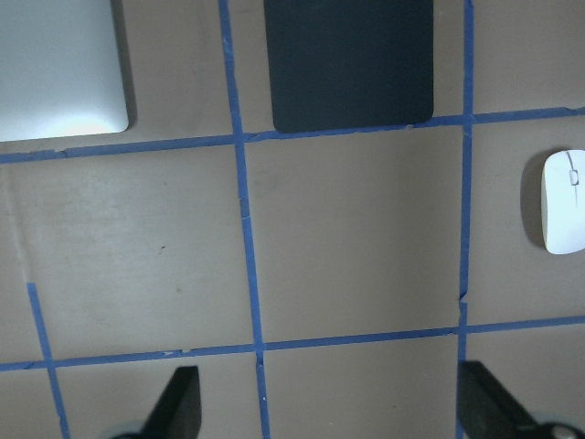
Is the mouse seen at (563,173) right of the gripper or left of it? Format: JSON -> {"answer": "right"}
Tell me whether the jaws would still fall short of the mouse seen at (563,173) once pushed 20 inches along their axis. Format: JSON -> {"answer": false}
